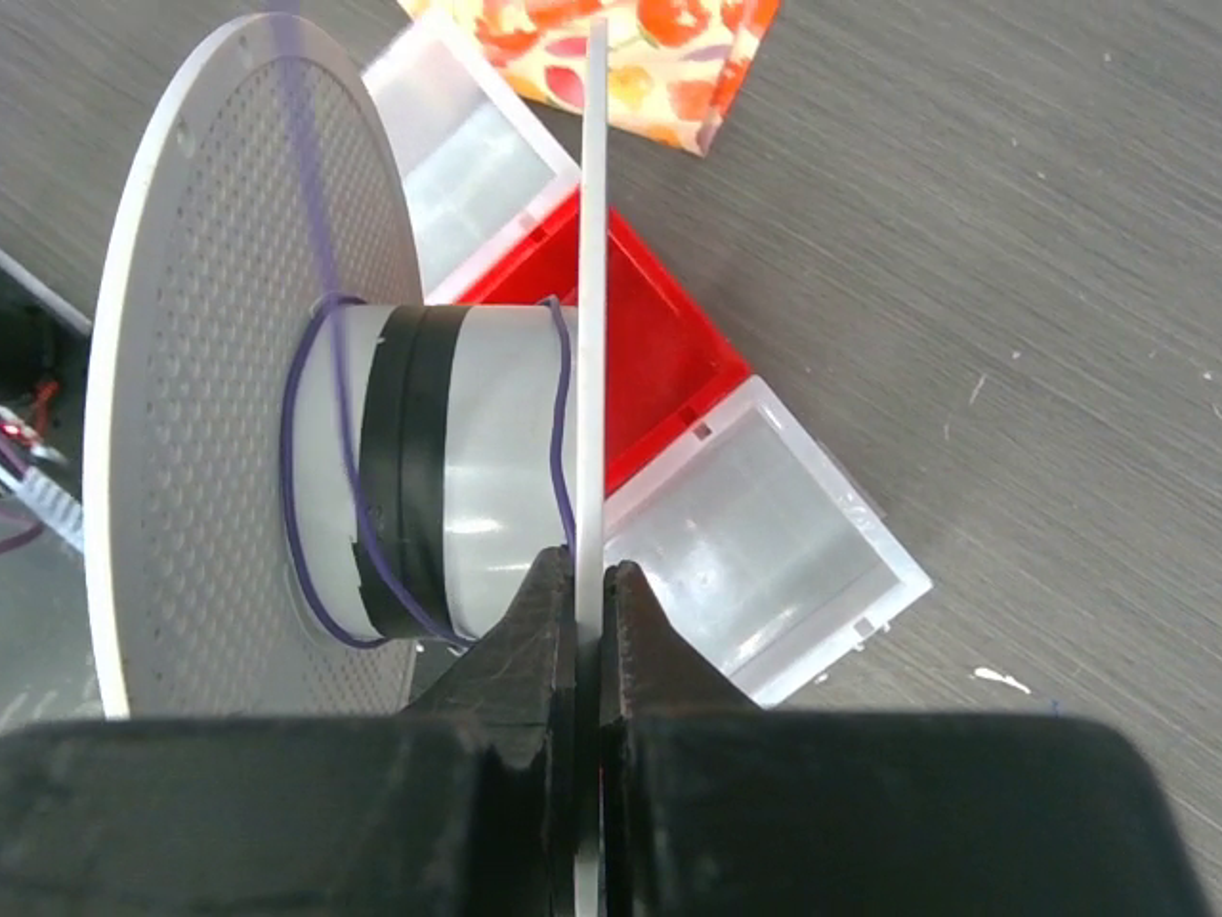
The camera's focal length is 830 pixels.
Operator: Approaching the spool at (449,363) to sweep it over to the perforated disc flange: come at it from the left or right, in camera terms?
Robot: right
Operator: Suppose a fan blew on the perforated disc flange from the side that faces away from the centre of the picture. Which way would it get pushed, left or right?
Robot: right
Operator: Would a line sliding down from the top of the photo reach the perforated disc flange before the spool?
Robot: no
